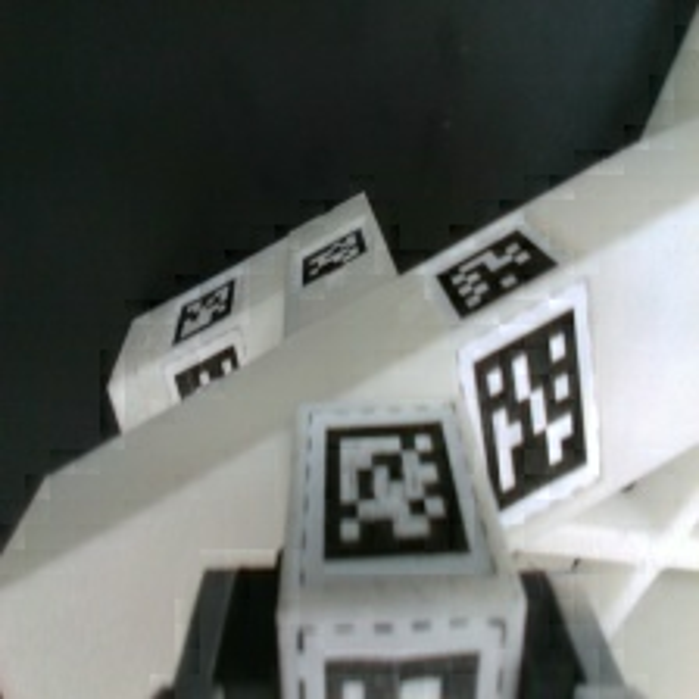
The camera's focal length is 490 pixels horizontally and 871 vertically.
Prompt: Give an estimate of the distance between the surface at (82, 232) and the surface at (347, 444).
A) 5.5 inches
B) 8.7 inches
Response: A

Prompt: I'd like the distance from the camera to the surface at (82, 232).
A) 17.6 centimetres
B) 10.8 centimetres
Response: A

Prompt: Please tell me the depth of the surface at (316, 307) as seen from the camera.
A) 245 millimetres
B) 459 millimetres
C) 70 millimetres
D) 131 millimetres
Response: D

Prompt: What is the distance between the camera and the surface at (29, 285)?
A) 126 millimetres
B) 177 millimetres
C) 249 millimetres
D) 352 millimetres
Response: B

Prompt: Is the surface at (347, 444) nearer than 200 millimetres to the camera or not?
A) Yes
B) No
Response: A

